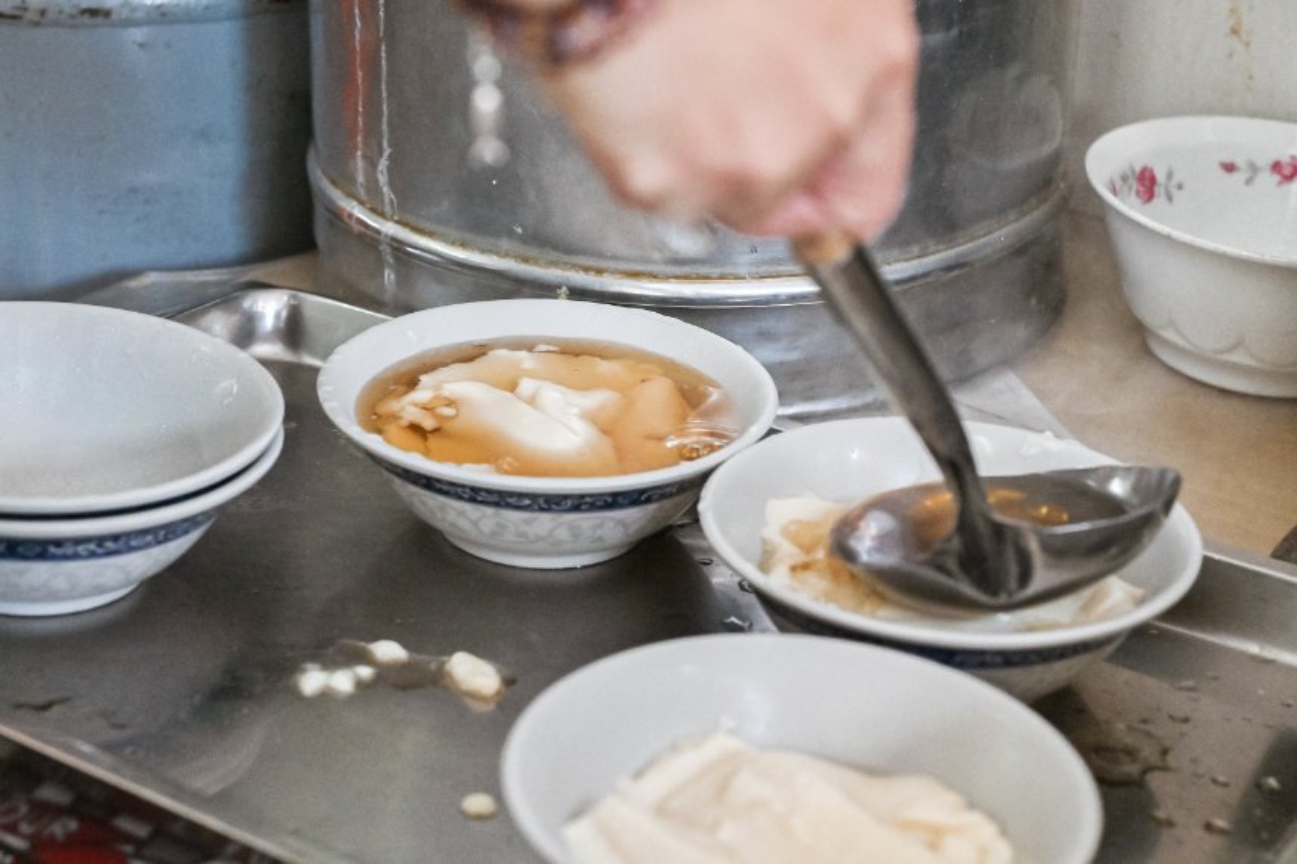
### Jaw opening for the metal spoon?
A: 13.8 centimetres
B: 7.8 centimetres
B

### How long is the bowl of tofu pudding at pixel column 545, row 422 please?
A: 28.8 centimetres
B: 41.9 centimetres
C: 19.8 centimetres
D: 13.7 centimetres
D

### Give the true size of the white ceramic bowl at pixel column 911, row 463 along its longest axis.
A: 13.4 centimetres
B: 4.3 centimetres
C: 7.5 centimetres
A

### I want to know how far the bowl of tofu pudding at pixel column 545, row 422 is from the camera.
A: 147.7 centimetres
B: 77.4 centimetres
B

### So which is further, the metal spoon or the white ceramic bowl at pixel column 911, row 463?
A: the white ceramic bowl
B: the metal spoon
A

